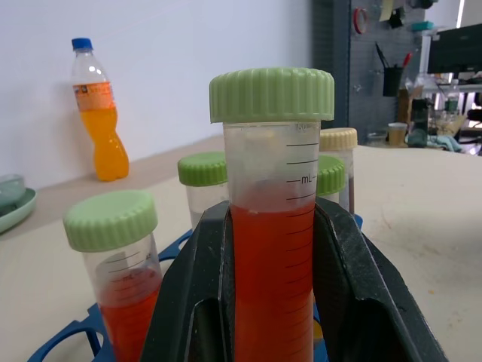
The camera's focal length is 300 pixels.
Question: Of the green cap at x=113, y=220 and the orange bottle, which is smaller once you account for perspective?
Answer: the green cap

Question: Along the horizontal axis of the image, is the green dish at x=25, y=205 left or right of the green cap at x=113, y=220?
Answer: left

Question: Would a robot that picked up the orange bottle and carried it to the green cap at x=113, y=220 need to move it farther from the camera or closer to the camera?
Answer: closer

